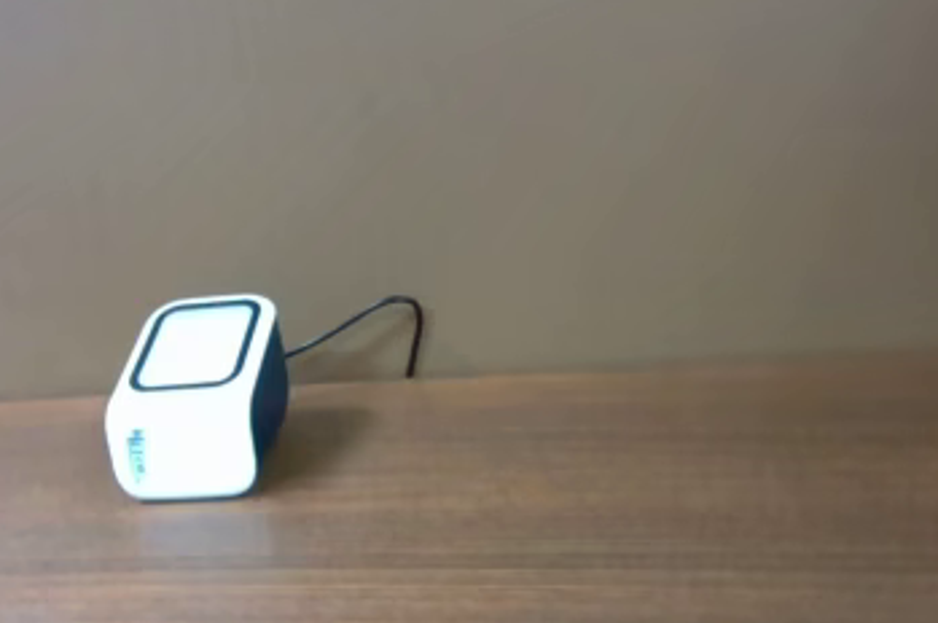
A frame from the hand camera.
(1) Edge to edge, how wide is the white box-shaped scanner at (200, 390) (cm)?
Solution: 10.4 cm
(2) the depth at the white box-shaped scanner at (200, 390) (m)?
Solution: 0.504 m
